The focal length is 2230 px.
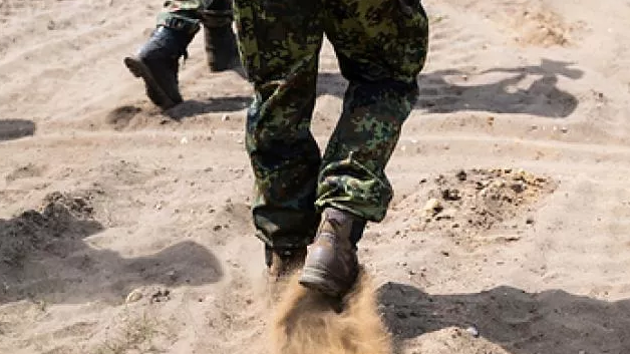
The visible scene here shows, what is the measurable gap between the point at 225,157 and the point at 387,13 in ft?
12.0

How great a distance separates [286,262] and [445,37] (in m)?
6.54

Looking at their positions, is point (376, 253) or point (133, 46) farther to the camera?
point (133, 46)

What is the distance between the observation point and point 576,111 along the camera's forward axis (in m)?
10.8

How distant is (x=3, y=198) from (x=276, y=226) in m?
2.45

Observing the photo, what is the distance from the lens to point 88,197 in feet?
29.0

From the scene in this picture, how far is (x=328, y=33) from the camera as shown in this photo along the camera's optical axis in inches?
260

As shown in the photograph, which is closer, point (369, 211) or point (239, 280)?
point (369, 211)

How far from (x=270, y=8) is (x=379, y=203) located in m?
0.63

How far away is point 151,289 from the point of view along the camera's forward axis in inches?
292

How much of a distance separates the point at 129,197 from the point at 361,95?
102 inches

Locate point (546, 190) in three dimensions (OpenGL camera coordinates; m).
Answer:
(0.92, -0.05, -8.81)

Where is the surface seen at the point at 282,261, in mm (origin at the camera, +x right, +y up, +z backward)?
(-100, -258, -6814)

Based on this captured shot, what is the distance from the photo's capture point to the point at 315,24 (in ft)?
21.0

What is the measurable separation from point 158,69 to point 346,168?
4.59 metres

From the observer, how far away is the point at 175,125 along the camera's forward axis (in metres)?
10.8

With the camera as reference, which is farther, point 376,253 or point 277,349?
point 376,253

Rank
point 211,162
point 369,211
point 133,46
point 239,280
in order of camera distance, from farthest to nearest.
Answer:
point 133,46
point 211,162
point 239,280
point 369,211

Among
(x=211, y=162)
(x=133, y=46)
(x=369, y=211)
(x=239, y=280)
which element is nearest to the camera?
(x=369, y=211)

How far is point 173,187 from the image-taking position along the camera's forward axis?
9.22 m

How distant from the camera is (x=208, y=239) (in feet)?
26.8

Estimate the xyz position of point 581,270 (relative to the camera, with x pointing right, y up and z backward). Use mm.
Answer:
(892, -313, -7451)

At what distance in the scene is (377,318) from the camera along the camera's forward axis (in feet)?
20.9
